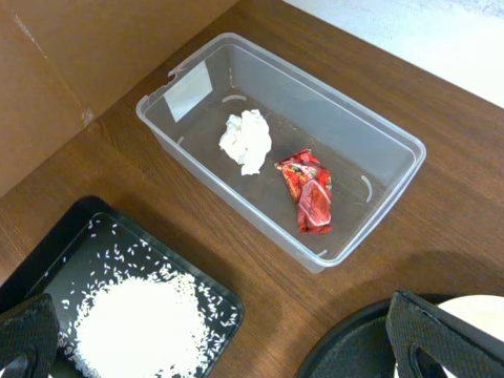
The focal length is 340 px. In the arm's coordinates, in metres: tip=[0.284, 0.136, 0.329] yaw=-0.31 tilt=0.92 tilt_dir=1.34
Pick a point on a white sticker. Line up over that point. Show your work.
White sticker: pixel (193, 88)
Spot straight below the gripper: (256, 348)
Gap right in the picture ≈ -0.080 m
Gap up in the picture ≈ 0.346 m
Picture right, in the arm's axes = (cos(yaw), sin(yaw)) = (cos(-0.31), sin(-0.31)) = (0.952, -0.305)
Picture up, in the arm's axes = (-sin(yaw), cos(yaw)) = (0.305, 0.952)
Move = gap right · picture right + gap up · picture up = -0.080 · (0.952, -0.305) + 0.346 · (0.305, 0.952) = (0.029, 0.354) m
Goal = tip + move = (0.284, 0.136) + (0.029, 0.354) = (0.313, 0.490) m
Distance to move = √(0.029² + 0.354²) = 0.355 m
Lined up before moving (within 0.02 m)? 0.355 ≥ 0.02, so no
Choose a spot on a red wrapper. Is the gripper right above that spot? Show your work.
Red wrapper: pixel (307, 176)
Spot straight below the gripper: (256, 348)
Gap right in the picture ≈ 0.074 m
Gap up in the picture ≈ 0.205 m
Picture right, in the arm's axes = (cos(yaw), sin(yaw)) = (cos(-0.31), sin(-0.31)) = (0.952, -0.305)
Picture up, in the arm's axes = (-sin(yaw), cos(yaw)) = (0.305, 0.952)
Move = gap right · picture right + gap up · picture up = 0.074 · (0.952, -0.305) + 0.205 · (0.305, 0.952) = (0.133, 0.173) m
Goal = tip + move = (0.284, 0.136) + (0.133, 0.173) = (0.417, 0.309) m
Distance to move = √(0.133² + 0.173²) = 0.218 m
Lined up (within 0.02 m)? 0.218 ≥ 0.02, so no
